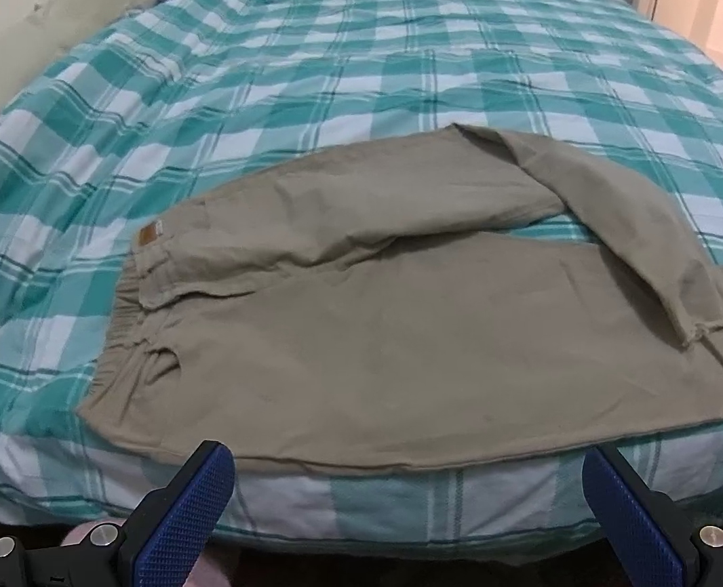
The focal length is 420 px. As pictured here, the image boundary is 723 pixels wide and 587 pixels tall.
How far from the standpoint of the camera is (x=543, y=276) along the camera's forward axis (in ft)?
1.290

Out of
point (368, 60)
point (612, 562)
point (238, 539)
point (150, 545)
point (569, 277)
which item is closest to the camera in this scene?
point (150, 545)

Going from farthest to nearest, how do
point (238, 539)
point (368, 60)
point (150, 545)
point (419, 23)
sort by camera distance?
point (419, 23)
point (368, 60)
point (238, 539)
point (150, 545)

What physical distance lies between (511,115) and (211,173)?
46.2 centimetres

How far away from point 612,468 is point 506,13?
1.217 m

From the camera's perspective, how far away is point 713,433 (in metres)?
0.252

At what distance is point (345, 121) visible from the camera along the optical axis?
607 millimetres

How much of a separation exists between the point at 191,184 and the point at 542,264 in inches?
19.16

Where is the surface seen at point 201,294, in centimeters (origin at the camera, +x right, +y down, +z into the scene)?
(-16.9, -0.1, 41.8)

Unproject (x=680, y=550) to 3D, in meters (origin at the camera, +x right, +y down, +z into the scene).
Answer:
(0.059, 0.048, 0.050)

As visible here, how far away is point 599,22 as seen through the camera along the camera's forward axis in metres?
0.901

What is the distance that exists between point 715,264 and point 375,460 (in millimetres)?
460

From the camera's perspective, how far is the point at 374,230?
0.427 m

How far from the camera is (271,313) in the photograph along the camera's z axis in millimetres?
395

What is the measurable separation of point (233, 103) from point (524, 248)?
577 mm

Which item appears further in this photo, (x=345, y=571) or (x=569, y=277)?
(x=345, y=571)

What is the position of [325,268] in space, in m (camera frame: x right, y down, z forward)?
(-0.037, -0.025, 0.427)

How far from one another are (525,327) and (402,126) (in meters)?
0.373

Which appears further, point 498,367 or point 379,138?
point 379,138

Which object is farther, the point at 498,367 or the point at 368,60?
the point at 368,60

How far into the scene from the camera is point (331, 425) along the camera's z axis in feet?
1.010

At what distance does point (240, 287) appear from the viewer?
1.374 ft

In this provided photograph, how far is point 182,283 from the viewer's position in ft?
1.393
